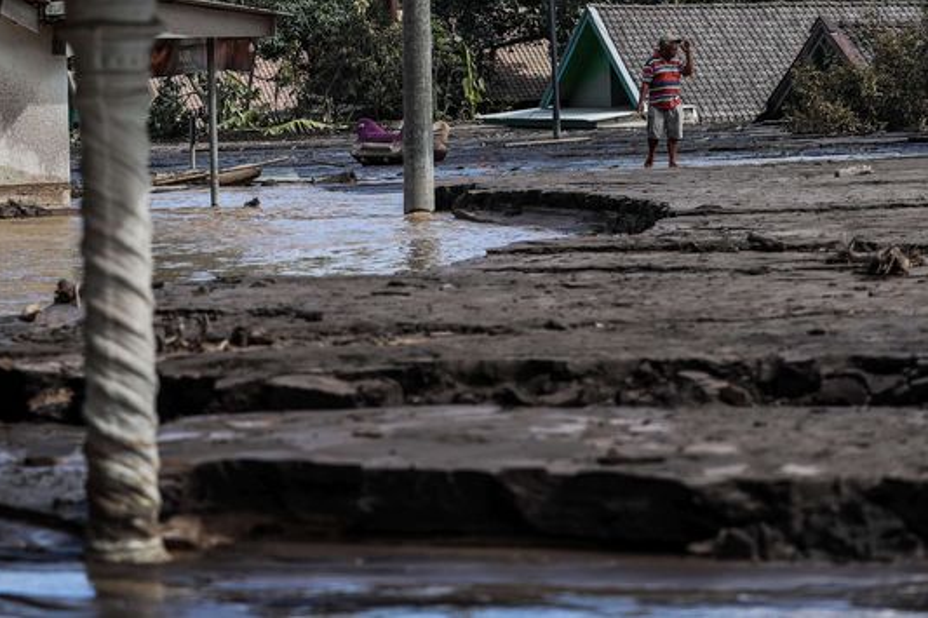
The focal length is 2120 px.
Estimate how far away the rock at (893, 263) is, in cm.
1227.3
